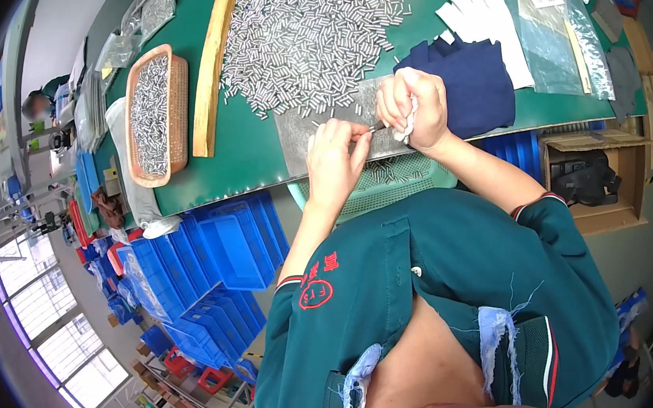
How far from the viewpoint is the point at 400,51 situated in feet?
0.89

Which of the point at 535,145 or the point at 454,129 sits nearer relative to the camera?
the point at 454,129

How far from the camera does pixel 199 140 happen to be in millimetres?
394

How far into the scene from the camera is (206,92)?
0.36 m

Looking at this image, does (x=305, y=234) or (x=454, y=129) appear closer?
(x=454, y=129)

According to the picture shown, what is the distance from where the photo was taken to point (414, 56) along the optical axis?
0.26 metres

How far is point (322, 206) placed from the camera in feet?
1.02

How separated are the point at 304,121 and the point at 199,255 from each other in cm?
106.2

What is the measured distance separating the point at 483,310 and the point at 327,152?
0.771 ft

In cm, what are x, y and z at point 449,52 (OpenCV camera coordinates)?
(15.7, -19.5, 23.6)

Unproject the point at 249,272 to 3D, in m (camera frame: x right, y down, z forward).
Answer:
(-0.403, 0.355, 1.177)

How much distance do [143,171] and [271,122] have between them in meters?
0.38

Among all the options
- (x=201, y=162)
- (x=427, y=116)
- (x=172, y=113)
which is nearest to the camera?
(x=427, y=116)

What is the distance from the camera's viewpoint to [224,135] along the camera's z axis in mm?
402

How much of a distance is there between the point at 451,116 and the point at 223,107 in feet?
1.22

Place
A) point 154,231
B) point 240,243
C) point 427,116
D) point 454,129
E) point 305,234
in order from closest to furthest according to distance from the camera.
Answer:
1. point 427,116
2. point 454,129
3. point 305,234
4. point 154,231
5. point 240,243

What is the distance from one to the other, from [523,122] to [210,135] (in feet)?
1.69

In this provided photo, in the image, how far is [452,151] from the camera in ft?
0.79

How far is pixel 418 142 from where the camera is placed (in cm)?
23.6

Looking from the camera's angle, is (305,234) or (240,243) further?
(240,243)

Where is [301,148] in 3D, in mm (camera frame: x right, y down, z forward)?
(-38, -84, 361)

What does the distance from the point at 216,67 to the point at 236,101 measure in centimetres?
8.3

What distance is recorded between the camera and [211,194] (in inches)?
17.59
